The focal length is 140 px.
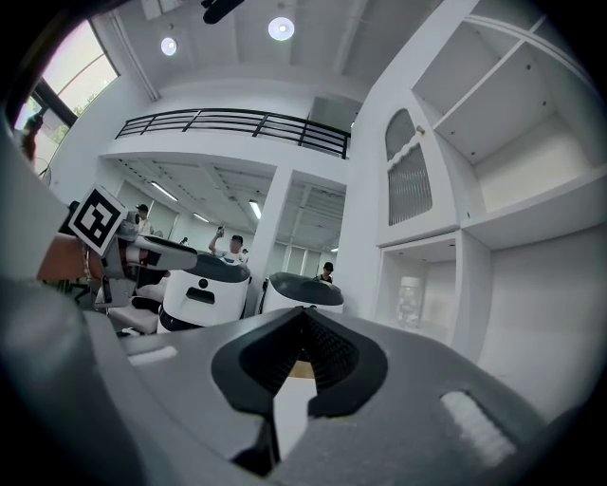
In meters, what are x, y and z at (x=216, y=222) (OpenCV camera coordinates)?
(-3.589, -0.675, 5.309)

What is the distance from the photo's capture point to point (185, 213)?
5.20 m

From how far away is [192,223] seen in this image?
5.25 metres

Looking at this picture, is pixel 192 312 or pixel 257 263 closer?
pixel 192 312

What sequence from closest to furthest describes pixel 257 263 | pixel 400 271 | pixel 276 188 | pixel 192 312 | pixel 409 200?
pixel 409 200 → pixel 400 271 → pixel 192 312 → pixel 257 263 → pixel 276 188

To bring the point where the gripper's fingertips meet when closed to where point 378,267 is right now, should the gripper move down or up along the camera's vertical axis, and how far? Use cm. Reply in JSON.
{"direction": "down", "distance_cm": 4.4}

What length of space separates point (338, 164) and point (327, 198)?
885 mm

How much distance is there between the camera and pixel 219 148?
5.358ft

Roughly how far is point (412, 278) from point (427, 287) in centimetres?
21.8

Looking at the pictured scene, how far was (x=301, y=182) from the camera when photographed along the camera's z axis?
228.4cm

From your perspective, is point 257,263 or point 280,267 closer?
point 257,263

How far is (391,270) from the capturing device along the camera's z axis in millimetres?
445

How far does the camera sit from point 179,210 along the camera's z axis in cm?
506.0

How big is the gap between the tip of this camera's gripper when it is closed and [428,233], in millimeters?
352

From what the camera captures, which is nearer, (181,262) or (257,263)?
(181,262)

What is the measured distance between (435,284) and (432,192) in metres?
0.37

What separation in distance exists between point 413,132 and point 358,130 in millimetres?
1771

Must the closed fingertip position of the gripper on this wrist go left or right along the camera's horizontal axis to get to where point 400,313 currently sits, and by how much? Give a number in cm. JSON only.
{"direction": "right", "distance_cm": 28.3}

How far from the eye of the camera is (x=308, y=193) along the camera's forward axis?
232.5 centimetres

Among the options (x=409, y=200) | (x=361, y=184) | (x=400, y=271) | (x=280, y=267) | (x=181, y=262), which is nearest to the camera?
(x=181, y=262)

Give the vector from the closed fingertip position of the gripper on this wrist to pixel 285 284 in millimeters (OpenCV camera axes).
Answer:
(-111, 220, 731)

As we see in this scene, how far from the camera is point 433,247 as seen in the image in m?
0.29

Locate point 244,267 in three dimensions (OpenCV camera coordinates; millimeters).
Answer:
(-418, 195, 940)

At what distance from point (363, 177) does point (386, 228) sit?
105.4 centimetres

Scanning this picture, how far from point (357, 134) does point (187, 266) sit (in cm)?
236.4

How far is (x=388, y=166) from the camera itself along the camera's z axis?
488 mm

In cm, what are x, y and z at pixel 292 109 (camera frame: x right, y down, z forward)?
(-24.8, -268.8, 237.3)
